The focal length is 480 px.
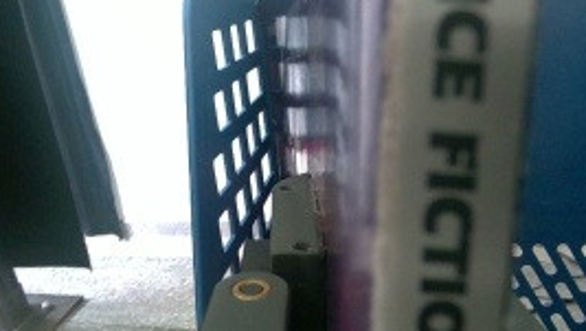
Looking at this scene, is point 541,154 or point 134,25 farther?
point 134,25

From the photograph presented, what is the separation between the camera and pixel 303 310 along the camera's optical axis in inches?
3.17

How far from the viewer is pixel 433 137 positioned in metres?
0.04

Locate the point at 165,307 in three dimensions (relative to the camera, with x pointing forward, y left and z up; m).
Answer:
(1.413, 0.382, -0.429)

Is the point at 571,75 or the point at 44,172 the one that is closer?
the point at 571,75

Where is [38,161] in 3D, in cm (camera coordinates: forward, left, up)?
(128.6, 68.8, 1.1)

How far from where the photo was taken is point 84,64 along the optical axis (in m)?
1.64

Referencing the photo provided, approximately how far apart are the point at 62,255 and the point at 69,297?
0.19 m

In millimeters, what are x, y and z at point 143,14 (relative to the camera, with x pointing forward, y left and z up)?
(1552, 479, 485)

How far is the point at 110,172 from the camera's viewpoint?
5.739 feet

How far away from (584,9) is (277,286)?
17.9 centimetres

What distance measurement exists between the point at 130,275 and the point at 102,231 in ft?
0.87

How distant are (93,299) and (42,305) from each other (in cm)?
14.7

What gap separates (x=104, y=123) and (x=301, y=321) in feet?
5.79

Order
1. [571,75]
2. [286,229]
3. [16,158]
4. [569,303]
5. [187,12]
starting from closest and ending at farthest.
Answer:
[286,229] → [187,12] → [571,75] → [569,303] → [16,158]

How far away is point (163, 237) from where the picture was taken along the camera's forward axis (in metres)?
1.83

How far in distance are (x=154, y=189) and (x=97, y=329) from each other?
576 mm

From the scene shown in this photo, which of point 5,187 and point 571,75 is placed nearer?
point 571,75

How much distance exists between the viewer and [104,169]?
5.678 ft

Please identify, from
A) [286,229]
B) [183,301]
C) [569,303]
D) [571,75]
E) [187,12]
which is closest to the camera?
[286,229]

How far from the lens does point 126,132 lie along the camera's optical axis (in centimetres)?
170.7

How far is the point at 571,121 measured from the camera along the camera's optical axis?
0.657 ft

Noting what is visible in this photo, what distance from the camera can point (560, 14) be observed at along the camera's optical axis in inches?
7.38
